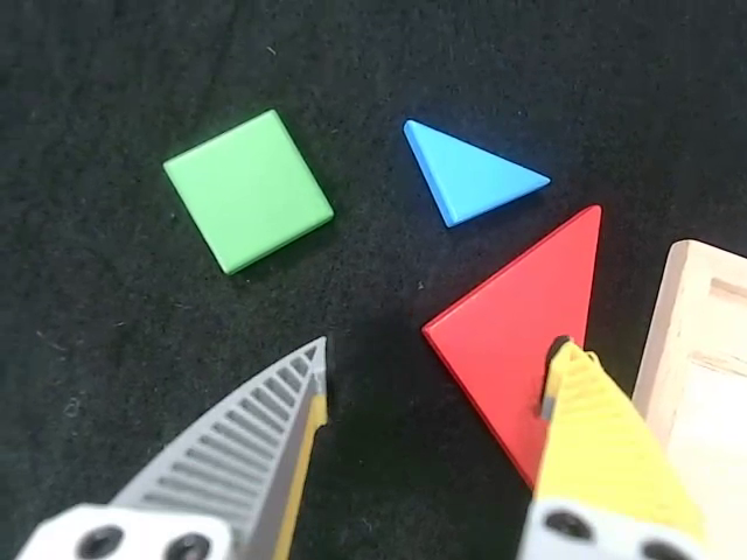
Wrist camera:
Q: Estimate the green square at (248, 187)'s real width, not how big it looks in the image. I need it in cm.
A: 3.4 centimetres
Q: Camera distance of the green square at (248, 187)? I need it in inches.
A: 5.9 inches
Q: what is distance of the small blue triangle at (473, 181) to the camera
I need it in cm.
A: 15.9 centimetres
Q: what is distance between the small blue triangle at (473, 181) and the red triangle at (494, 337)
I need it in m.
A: 0.047 metres
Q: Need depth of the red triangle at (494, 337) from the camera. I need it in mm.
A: 154 millimetres
